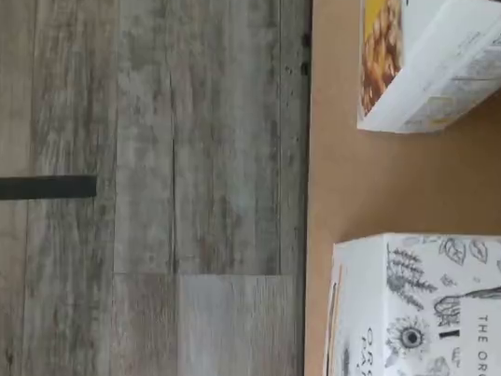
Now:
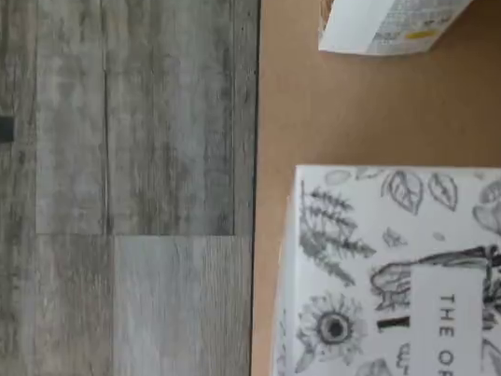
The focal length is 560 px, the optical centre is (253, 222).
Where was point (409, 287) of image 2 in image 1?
[458, 312]
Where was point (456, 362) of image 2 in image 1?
[489, 358]
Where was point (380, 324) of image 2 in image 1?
[440, 335]
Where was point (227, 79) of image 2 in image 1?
[274, 145]
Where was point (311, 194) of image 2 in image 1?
[393, 252]
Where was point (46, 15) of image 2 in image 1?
[125, 92]
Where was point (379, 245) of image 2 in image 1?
[439, 285]
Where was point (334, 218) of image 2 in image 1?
[409, 267]
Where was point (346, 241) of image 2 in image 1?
[417, 282]
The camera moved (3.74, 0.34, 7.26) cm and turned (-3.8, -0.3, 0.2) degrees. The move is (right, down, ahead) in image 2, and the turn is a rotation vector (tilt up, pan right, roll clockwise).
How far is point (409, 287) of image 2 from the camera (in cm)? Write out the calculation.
Same point in image 1: (458, 312)
Lens distortion: small
Without the rotation = (458, 312) rotated by (3.8, 0.3, -0.2) degrees = (460, 274)
Shift in x = 460 - 409 = 51 px
Pixels from centre = 460 - 253 = 207 px
Depth = (focal length × move right - pixels from centre × move ahead) / shift = (560 × 3.74 - 207 × 7.26) / 51 = (2094.4 - 1502.82) / 51 = 591.58 / 51 = 11.6 cm
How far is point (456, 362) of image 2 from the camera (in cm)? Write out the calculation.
Same point in image 1: (489, 358)
Lens distortion: small
Without the rotation = (489, 358) rotated by (3.8, 0.3, -0.2) degrees = (490, 319)
Shift in y = 319 - 362 = -43 px
Pixels from centre = 319 - 222 = 97 px
Depth = (focal length × move down - pixels from centre × move ahead) / shift = (560 × 0.34 - 97 × 7.26) / (-43) = (190.4 - 704.22) / (-43) = -513.82 / (-43) = 11.9 cm
